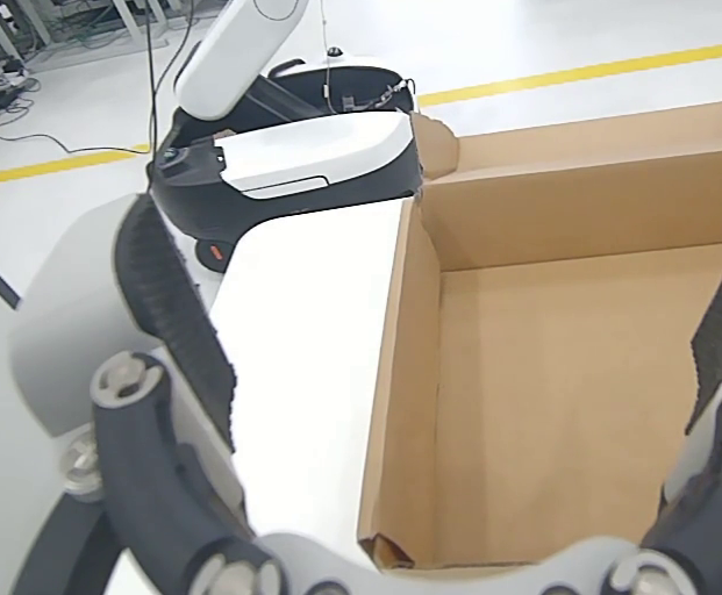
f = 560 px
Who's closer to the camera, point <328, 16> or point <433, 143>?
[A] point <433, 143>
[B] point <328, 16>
[A]

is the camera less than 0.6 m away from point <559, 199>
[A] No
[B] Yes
[B]

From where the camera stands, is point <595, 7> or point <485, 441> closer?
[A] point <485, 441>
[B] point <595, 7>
[A]

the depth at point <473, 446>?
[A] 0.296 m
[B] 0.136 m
[A]

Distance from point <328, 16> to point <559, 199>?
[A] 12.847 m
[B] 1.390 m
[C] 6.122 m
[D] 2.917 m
[D]

